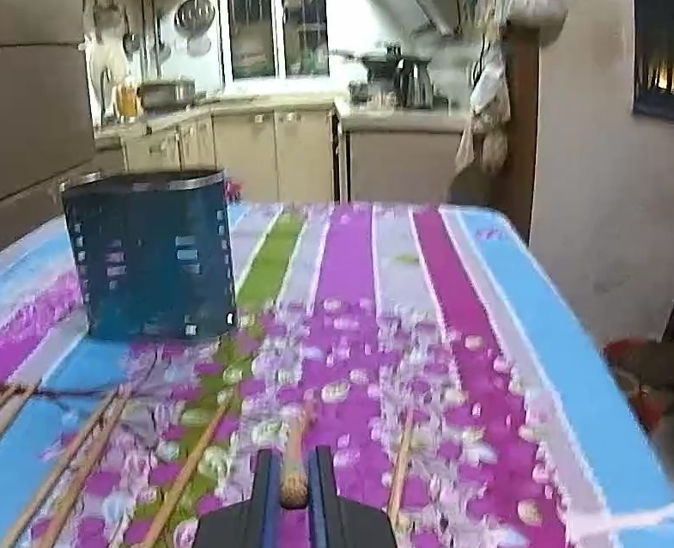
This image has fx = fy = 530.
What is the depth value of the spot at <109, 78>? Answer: ~8.9 feet
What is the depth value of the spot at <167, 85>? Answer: ~9.5 feet
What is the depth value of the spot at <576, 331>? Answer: ~1.5 feet
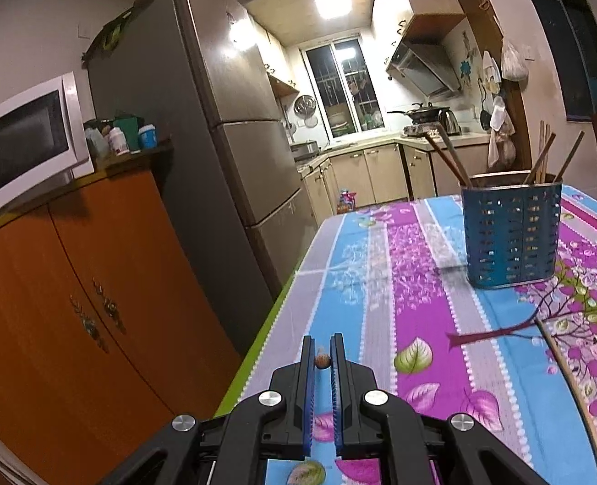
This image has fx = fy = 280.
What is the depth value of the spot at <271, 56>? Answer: ~7.5 feet
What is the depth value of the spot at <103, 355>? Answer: ~1.7 feet
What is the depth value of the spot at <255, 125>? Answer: ~3.3 feet
